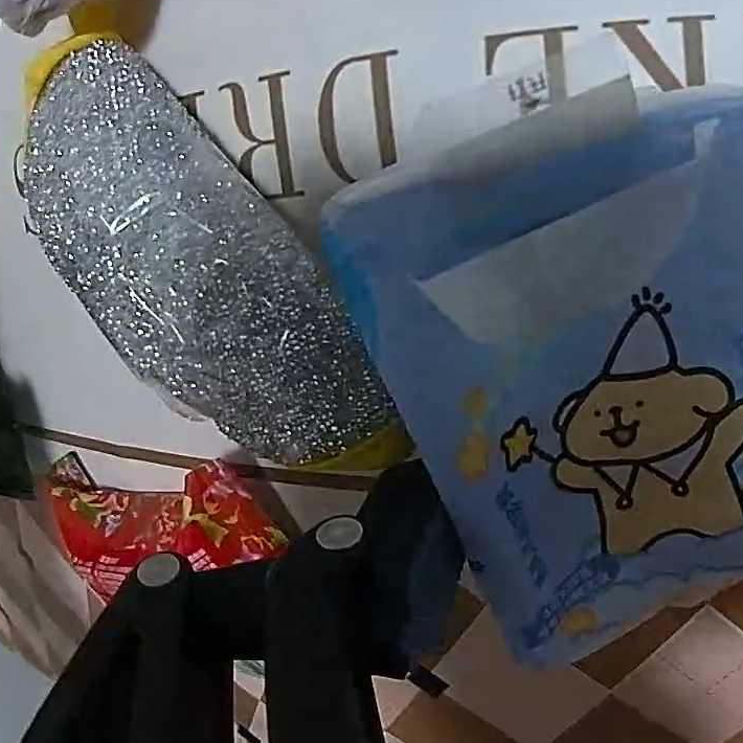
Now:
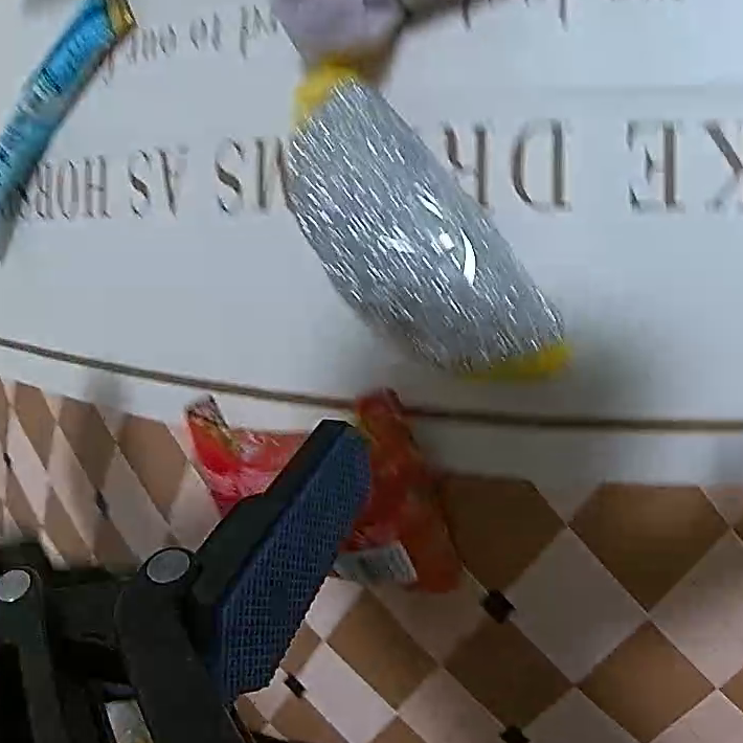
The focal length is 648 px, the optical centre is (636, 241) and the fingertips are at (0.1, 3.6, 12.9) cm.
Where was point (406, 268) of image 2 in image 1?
[165, 318]
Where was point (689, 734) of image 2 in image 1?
out of view
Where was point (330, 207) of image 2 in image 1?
[63, 238]
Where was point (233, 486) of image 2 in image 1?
[95, 580]
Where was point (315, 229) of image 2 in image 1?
[63, 266]
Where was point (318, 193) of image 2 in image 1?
[52, 218]
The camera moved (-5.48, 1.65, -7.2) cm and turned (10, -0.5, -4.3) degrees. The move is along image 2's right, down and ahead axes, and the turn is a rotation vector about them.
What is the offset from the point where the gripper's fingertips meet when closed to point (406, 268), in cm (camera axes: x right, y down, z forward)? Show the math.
Match in image 1: (165, 318)
Lens distortion: too large to triangulate
Depth ≈ 17.6 cm
Right of the camera ≈ -6.5 cm
Down from the camera ≈ 0.8 cm
Offset = (right, down, depth) - fingertips = (-6.5, 0.8, 17.6) - (0.1, 3.6, 12.9) = (-6.6, -2.8, 4.7) cm
Would the fingertips close on that exact spot? no
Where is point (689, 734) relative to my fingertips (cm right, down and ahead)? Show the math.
Match in image 1: out of view, so can't triangulate
Depth ≈ 21.2 cm
Right of the camera ≈ 2.2 cm
Down from the camera ≈ 20.7 cm
Offset = (right, down, depth) - fingertips = (2.2, 20.7, 21.2) - (0.1, 3.6, 12.9) = (2.1, 17.1, 8.3) cm
Would the fingertips close on that exact spot? no
